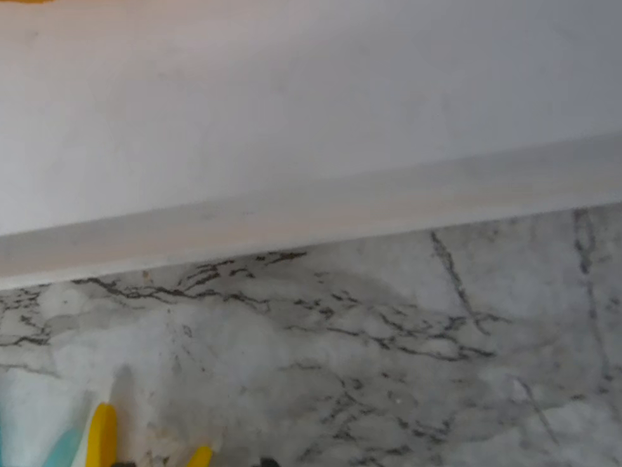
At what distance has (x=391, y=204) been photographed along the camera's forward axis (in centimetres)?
11.2

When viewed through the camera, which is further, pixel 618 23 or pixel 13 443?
pixel 618 23

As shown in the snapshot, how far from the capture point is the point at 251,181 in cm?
10.8

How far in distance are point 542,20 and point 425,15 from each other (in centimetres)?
2.5

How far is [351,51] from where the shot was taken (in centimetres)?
11.3

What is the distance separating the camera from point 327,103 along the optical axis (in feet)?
0.366

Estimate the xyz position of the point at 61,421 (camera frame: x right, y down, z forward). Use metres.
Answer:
(-0.066, 0.047, 0.100)

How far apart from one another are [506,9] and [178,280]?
0.323 ft

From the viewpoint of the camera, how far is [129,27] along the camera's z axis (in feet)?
0.352

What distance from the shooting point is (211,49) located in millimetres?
109

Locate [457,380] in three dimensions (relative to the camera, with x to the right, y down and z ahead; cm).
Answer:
(3.2, 3.2, 11.2)

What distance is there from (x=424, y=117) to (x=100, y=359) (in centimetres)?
9.9

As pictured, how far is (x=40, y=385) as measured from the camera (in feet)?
0.328

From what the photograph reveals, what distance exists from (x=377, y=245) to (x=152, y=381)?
0.065 m

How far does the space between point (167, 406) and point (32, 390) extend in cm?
3.8

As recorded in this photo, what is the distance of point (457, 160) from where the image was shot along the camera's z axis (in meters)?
0.114

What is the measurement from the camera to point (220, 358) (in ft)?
0.347

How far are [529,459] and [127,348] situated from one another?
97 mm

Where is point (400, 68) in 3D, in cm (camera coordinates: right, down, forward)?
(2.0, -3.7, 11.4)
